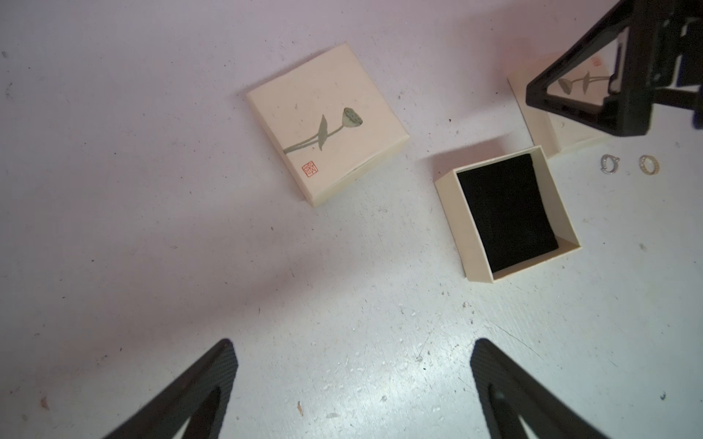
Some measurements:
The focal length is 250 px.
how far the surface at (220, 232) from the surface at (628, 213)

~0.379 meters

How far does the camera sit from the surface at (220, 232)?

~0.190 meters

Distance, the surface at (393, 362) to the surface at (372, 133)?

~0.164 meters

